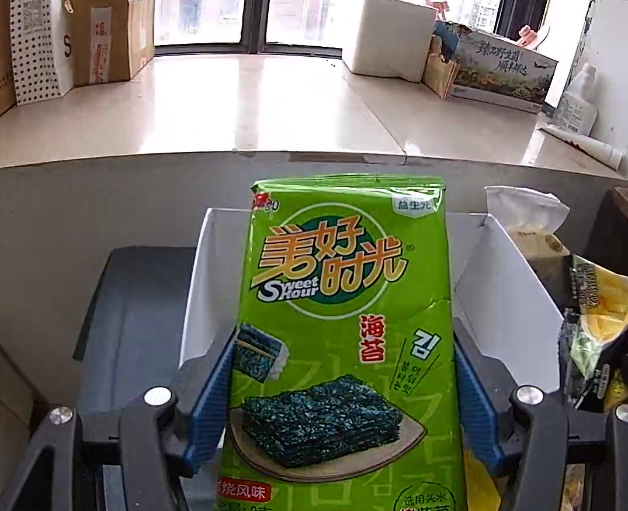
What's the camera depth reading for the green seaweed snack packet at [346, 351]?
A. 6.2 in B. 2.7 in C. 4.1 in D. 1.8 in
C

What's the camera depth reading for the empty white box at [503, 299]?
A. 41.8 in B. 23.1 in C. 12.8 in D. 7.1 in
C

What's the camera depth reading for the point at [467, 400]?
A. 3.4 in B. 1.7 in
A

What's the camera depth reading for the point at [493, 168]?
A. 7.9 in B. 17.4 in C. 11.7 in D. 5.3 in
B

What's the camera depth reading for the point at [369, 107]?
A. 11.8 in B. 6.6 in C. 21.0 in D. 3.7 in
C

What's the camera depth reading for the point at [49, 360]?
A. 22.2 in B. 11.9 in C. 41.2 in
A

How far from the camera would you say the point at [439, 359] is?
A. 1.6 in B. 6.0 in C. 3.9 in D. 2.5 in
C

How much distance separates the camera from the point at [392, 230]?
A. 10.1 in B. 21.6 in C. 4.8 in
C

